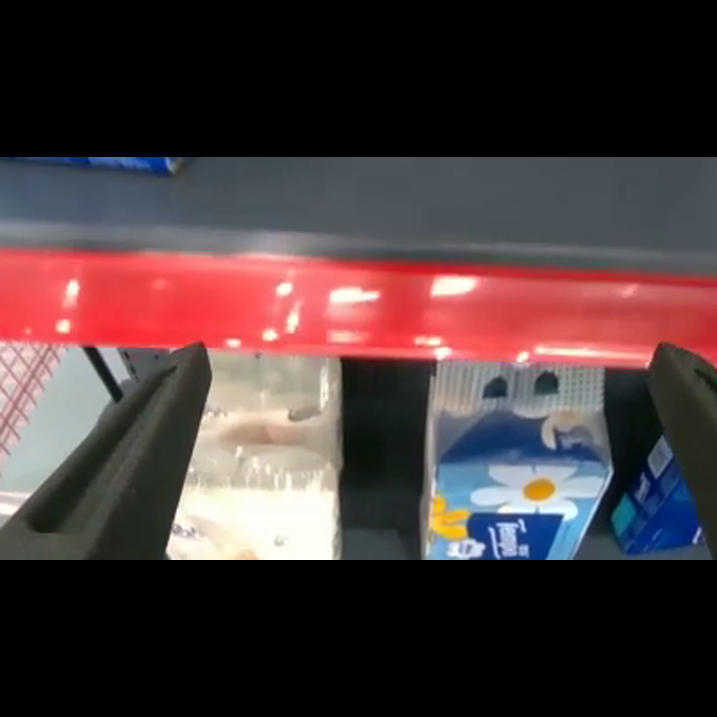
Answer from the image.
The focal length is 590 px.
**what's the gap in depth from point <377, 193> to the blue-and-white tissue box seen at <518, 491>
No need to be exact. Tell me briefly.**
Around 17cm, I think.

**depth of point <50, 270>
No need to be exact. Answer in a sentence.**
Its depth is about 25cm.

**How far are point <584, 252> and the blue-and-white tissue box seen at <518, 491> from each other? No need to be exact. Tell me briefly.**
Approximately 25cm.

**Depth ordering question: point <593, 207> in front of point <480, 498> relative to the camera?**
yes

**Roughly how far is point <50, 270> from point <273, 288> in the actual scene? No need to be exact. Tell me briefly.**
Somewhere around 9cm.

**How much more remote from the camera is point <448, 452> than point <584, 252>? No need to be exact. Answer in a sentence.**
My estimate is 19cm.

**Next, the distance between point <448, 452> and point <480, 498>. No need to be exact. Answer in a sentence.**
I get 5cm.

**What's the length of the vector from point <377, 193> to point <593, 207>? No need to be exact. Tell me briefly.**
Approximately 10cm.

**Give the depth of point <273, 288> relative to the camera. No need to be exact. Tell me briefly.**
About 24cm from the camera.

